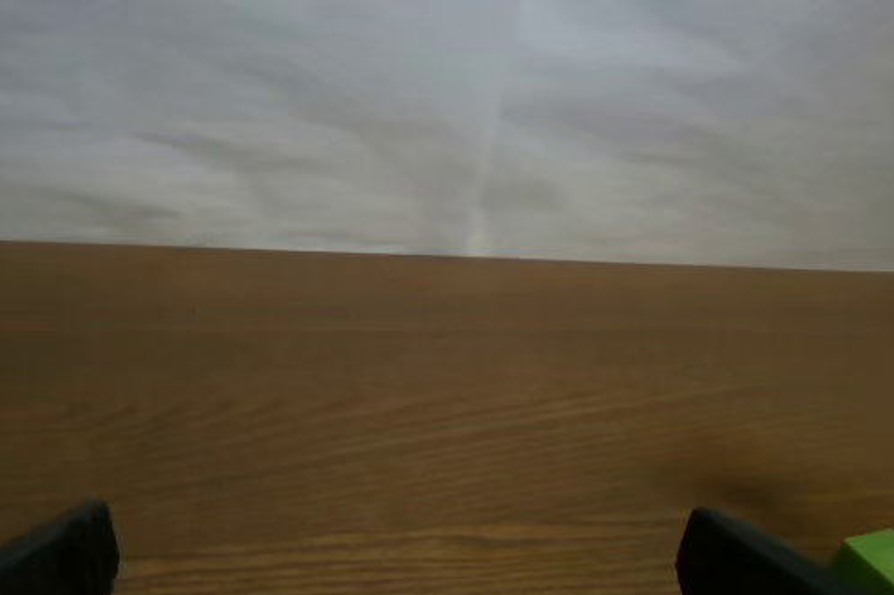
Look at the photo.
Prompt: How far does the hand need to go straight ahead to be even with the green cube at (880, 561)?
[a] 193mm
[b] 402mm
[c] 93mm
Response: [c]

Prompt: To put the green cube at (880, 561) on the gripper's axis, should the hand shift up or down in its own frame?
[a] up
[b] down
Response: [b]

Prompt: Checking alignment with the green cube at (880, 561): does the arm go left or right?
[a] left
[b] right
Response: [b]

